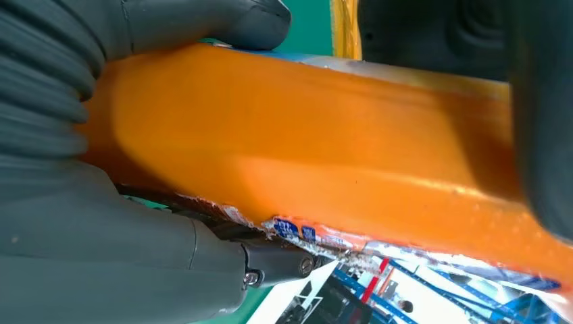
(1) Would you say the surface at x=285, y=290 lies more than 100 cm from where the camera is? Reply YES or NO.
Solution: NO
